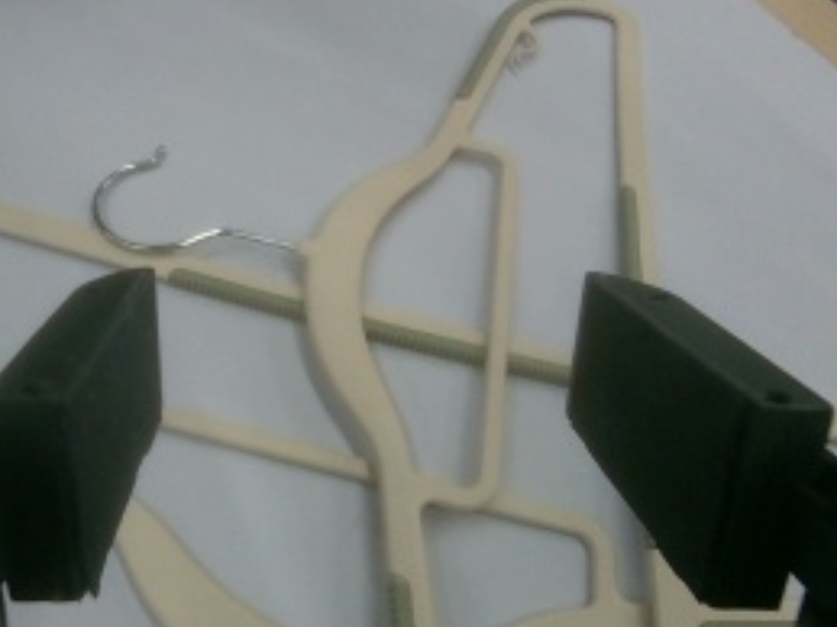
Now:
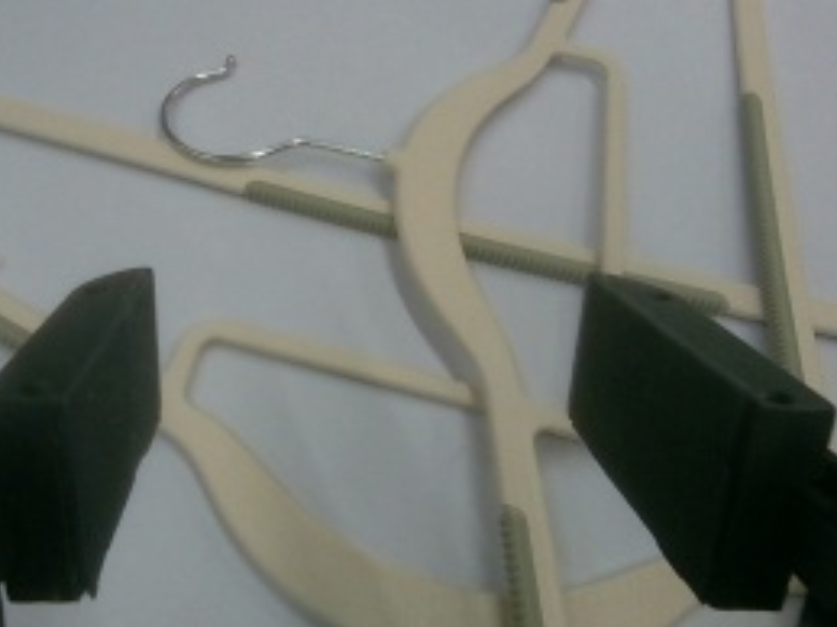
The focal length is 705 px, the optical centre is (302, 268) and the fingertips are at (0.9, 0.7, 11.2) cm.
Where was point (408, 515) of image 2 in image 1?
[307, 583]
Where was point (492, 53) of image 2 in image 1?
[400, 147]
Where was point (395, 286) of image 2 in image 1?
[304, 366]
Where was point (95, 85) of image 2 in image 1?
[31, 175]
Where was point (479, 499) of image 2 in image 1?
[371, 567]
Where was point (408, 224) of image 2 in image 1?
[317, 308]
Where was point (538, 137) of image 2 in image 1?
[438, 226]
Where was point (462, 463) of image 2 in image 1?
[358, 533]
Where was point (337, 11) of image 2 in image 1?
[260, 105]
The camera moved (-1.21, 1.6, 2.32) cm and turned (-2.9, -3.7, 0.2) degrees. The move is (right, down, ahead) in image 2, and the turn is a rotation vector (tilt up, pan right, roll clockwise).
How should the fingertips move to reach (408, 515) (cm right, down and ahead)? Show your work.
Match in image 1: (307, 583)
Lens distortion: small
With the camera's turn undone = (307, 583) rotated by (2.9, 3.7, -0.2) degrees = (353, 542)
Parallax in x = 353 - 408 = -55 px
Pixels from centre = 353 - 302 = 51 px
Depth = (focal length * move right - pixels from centre * move ahead) / parallax = (705 * (-1.21) - 51 * 2.32) / (-55) = (-853.05 - 118.32) / (-55) = -971.37 / (-55) = 17.7 cm
Right of the camera = (x - centre x) * depth / focal length = (408 - 302) * 17.7 / 705 = 2.7 cm
Down from the camera = (y - centre y) * depth / focal length = (515 - 268) * 17.7 / 705 = 6.2 cm
Offset = (right, down, depth) - fingertips = (2.7, 6.2, 17.7) - (0.9, 0.7, 11.2) = (1.8, 5.5, 6.5) cm
Between the fingers? no
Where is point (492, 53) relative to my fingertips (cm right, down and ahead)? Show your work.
Match in image 1: (400, 147)
Lens distortion: small
With the camera's turn undone = (400, 147) rotated by (2.9, 3.7, -0.2) degrees = (448, 108)
Parallax in y = 108 - 53 = 55 px
Pixels from centre = 108 - 268 = -160 px
Depth = (focal length * move down - pixels from centre * move ahead) / parallax = (705 * 1.6 - (-160) * 2.32) / 55 = (1128 - (-371.2)) / 55 = 1499.2 / 55 = 27.3 cm
Right of the camera = (x - centre x) * depth / focal length = (492 - 302) * 27.3 / 705 = 7.4 cm
Down from the camera = (y - centre y) * depth / focal length = (53 - 268) * 27.3 / 705 = -8.3 cm
Offset = (right, down, depth) - fingertips = (7.4, -8.3, 27.3) - (0.9, 0.7, 11.2) = (6.5, -9.0, 16.1) cm
Between the fingers? no
